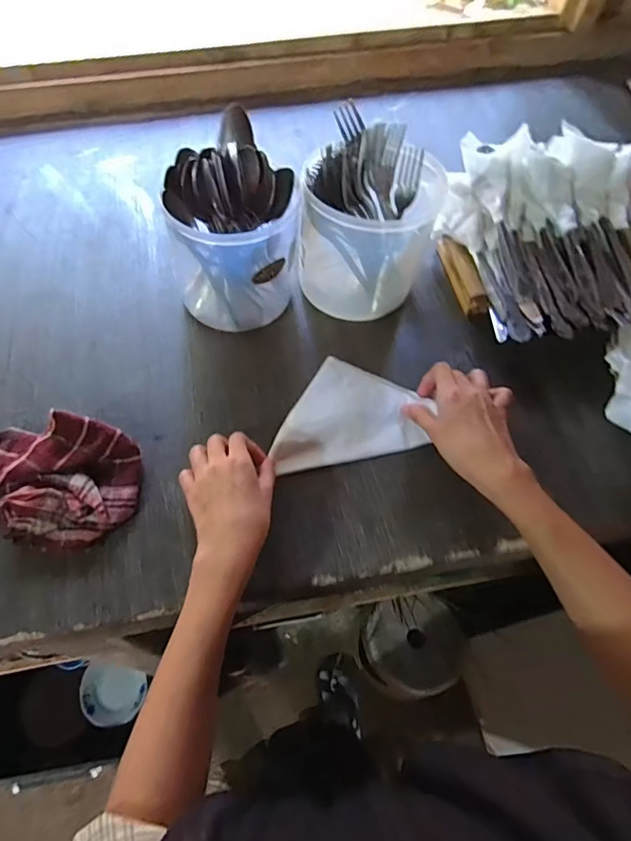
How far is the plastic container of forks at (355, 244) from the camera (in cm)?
52.7
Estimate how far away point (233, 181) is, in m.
0.452
